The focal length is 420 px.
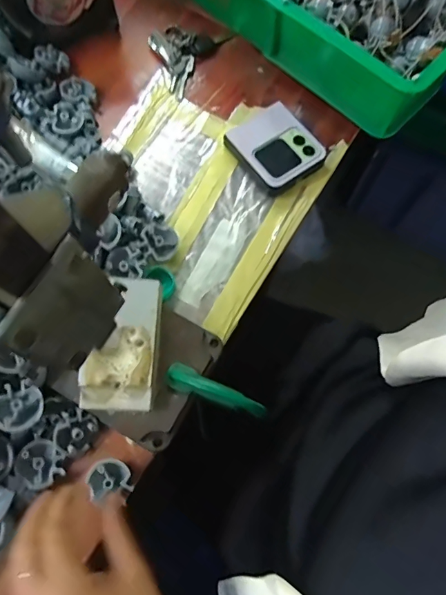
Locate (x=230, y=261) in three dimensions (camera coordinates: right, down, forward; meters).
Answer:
(0.007, -0.036, 0.417)

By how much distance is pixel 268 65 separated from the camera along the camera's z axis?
0.497 meters

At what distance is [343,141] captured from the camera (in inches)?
18.36

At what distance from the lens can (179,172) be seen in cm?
45.6

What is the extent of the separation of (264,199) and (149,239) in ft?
0.432

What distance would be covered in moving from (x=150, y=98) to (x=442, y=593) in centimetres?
50.9

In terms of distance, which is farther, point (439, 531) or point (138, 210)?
point (138, 210)

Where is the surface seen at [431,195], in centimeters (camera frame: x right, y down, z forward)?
(52.8, -25.8, 105.5)

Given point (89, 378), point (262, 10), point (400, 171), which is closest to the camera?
point (89, 378)

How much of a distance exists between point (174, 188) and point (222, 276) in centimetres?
11.4

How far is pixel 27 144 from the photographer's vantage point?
0.767 feet

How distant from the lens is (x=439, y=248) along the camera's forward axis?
1165 millimetres

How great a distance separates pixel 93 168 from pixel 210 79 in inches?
13.38

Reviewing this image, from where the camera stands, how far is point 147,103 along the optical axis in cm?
48.7

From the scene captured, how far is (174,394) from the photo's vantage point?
0.353m

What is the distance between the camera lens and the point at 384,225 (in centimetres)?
119.5

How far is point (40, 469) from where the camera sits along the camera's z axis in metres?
0.348

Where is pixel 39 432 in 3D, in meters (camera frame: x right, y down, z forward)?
(-0.158, 0.116, 0.358)

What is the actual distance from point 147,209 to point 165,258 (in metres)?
0.057

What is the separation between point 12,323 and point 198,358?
0.214 m

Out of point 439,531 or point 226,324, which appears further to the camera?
point 226,324

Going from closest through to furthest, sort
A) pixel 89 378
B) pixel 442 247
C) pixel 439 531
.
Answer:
1. pixel 439 531
2. pixel 89 378
3. pixel 442 247

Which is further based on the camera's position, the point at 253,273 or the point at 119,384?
the point at 253,273
